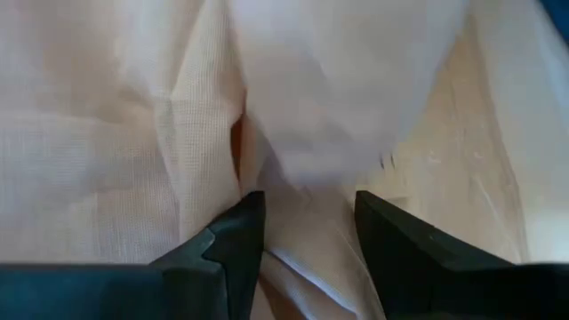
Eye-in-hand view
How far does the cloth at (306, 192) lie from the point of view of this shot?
4.6in.
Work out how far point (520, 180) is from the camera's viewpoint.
5.2in.
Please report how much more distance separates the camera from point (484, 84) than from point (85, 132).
1.4in.
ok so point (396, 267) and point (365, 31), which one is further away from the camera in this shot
Point (365, 31).
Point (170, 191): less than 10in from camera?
Yes.
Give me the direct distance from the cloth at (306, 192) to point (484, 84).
4.1in.
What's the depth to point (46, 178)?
3.9in.
